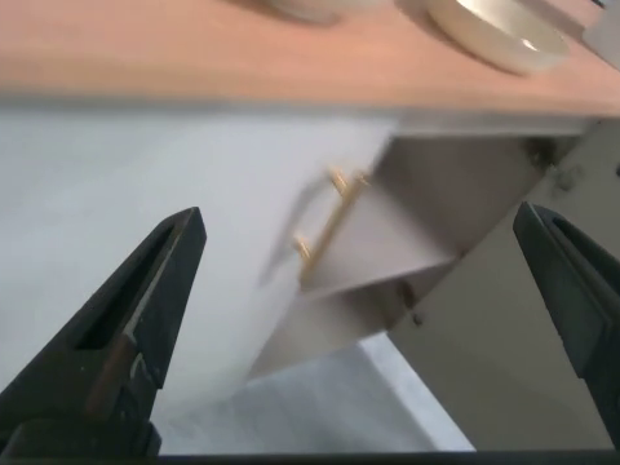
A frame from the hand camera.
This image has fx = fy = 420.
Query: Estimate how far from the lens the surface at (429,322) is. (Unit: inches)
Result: about 33.7 inches
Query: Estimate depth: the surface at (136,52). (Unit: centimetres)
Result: about 18.9 centimetres
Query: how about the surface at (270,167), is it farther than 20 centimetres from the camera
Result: yes
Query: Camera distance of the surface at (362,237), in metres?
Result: about 0.713 metres
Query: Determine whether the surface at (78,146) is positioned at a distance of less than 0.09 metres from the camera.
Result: no
